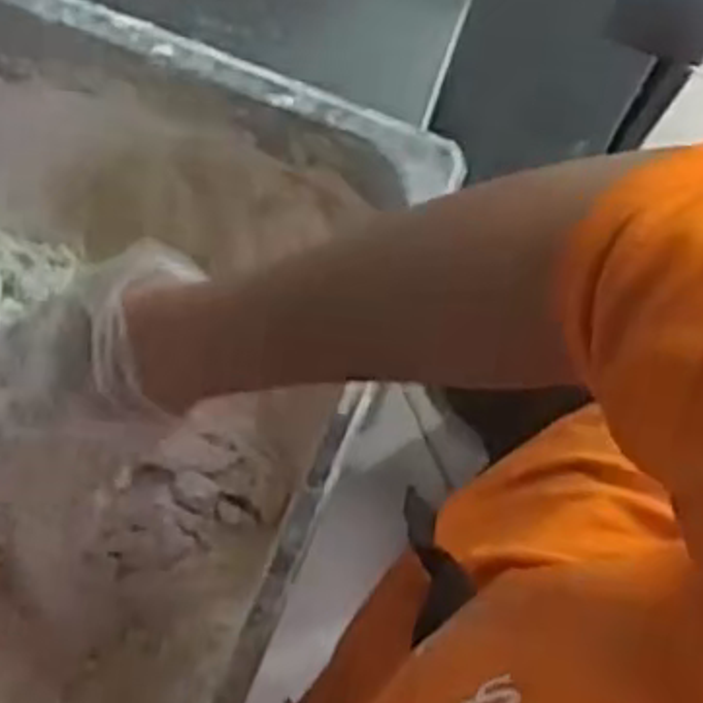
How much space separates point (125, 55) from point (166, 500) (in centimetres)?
26.3

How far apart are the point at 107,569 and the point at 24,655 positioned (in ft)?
0.246

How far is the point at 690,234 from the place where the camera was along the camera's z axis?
321mm

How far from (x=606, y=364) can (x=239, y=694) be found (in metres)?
0.297

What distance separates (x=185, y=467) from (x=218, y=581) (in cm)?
7.5

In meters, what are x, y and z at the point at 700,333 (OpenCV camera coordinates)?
(0.090, -0.004, 0.298)

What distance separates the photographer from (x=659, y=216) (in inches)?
13.10

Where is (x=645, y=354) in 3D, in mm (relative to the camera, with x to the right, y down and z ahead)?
(82, 2, 320)

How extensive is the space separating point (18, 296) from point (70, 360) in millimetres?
159

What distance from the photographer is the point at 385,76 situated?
0.739m

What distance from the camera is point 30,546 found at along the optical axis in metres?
0.673

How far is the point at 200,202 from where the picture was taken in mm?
693

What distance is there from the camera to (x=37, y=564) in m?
0.673

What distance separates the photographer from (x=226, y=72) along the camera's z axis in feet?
1.898

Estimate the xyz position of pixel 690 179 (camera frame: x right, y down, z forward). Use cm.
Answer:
(9.8, -4.9, 34.1)

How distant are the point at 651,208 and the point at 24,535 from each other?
469 millimetres

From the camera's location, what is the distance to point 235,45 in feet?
2.443

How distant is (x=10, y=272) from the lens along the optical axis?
717 millimetres
